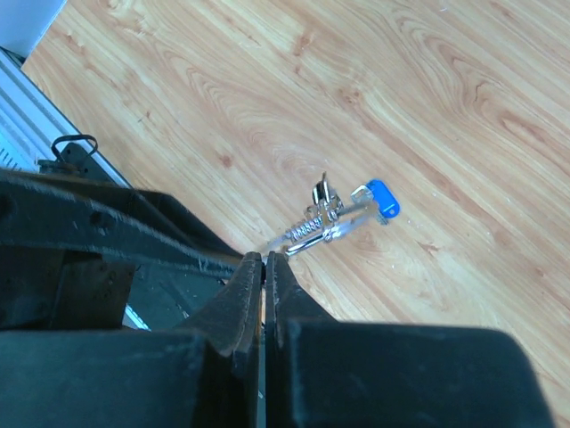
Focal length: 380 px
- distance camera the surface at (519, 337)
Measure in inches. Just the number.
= 16.7
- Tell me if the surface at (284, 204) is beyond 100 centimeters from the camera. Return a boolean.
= false
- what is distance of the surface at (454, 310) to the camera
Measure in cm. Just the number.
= 43.6
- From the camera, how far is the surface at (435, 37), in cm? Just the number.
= 43.5
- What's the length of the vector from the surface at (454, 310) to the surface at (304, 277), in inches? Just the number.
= 6.7
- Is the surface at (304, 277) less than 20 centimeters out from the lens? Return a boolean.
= false
